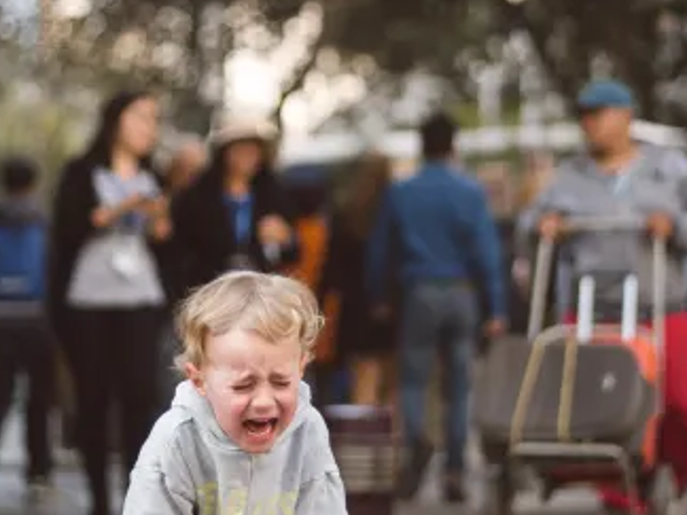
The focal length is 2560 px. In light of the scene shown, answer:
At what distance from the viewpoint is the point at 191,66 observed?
25.6 meters

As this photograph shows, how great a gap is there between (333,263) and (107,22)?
10.0m

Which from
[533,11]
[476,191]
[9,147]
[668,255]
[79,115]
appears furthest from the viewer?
[9,147]

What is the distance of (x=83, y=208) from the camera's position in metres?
10.9

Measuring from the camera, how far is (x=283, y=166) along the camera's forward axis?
1220 inches

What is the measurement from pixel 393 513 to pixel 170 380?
10.9ft

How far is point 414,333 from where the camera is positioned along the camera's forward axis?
1370 centimetres

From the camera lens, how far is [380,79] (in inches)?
1046

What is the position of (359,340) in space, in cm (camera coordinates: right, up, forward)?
(9, -47, 1448)

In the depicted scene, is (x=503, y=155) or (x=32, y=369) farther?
(x=503, y=155)

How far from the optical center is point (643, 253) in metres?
10.2

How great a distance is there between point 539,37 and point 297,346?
63.0ft

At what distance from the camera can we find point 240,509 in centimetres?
451

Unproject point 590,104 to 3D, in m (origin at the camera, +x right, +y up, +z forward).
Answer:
(0.99, 0.61, 10.30)

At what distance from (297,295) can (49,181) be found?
60.3 m

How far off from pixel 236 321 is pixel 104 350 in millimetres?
6536

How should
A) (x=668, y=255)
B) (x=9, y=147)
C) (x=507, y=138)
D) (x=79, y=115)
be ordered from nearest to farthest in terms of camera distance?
(x=668, y=255), (x=507, y=138), (x=79, y=115), (x=9, y=147)

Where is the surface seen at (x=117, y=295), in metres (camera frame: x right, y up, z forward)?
(-0.96, -0.16, 10.82)

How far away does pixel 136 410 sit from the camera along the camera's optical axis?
10771 millimetres

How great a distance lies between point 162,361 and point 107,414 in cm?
310

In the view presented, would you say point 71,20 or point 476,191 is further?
point 71,20

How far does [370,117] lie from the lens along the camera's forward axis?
31.8 meters

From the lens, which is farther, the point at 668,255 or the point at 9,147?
the point at 9,147
